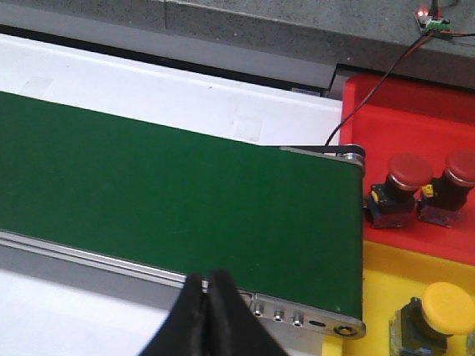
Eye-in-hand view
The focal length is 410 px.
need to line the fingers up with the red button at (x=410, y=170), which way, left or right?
right
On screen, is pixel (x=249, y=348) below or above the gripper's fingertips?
below
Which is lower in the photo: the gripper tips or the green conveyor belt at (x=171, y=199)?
the gripper tips
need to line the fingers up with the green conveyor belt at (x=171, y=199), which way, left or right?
left
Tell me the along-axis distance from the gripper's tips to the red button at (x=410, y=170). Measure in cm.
about 25.0 cm
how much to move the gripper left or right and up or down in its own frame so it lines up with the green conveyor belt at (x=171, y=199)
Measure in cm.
left by 3.2 cm and down by 5.6 cm
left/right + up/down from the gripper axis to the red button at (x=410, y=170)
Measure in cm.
right by 17.5 cm and down by 3.8 cm
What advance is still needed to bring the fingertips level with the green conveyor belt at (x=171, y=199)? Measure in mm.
about 221 mm
